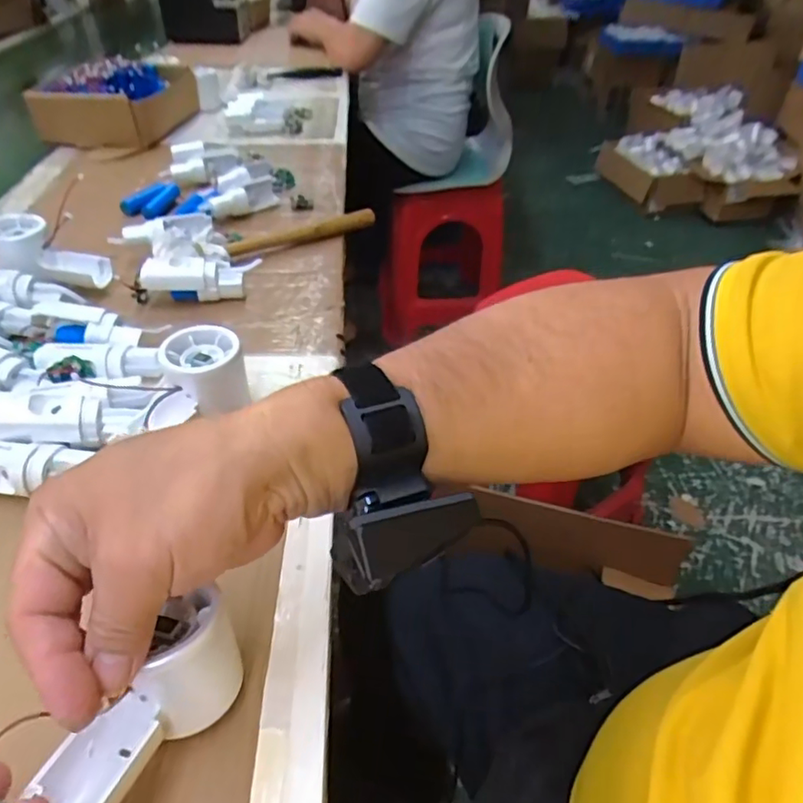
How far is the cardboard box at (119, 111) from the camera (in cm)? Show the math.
Edge pixels: (35, 128), (199, 97)
True span ~ 26.1 cm
Span in pixels = sqrt((199 - 35)**2 + (128 - 97)**2) = 167 px
Focal length ~ 580 px
Distance from the camera = focal length * true span / span in pixels = 580 * 26.1 / 167 = 90.6 cm
